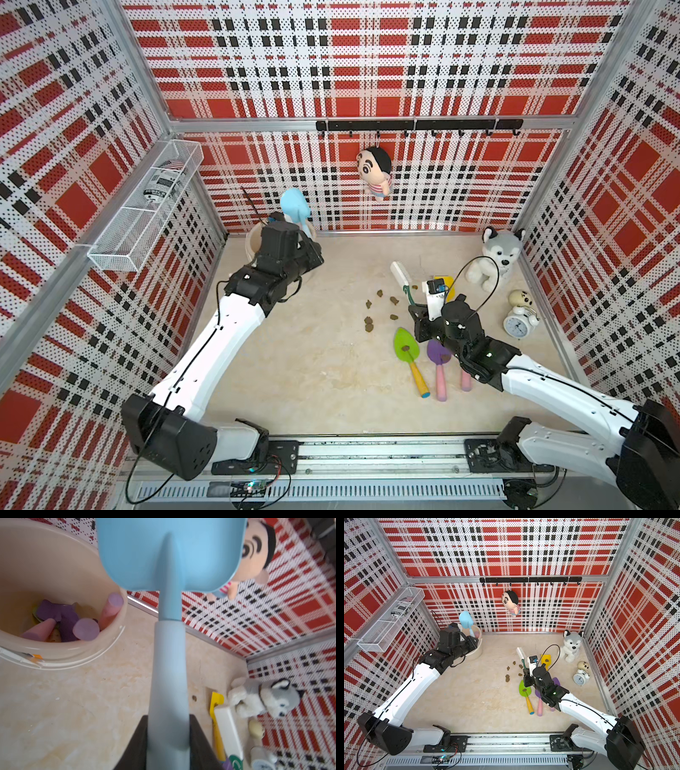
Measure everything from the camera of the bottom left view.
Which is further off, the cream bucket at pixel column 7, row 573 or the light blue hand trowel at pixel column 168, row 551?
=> the cream bucket
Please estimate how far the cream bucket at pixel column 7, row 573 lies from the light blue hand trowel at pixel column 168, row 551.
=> roughly 31.7 cm
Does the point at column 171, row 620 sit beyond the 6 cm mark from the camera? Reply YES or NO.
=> YES
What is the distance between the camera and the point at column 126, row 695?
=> roughly 38.7 cm
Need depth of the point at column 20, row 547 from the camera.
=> roughly 22.3 cm
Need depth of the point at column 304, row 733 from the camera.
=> roughly 58.3 cm
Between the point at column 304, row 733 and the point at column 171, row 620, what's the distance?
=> roughly 82.7 cm
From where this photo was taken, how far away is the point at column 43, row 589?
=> roughly 30.5 cm
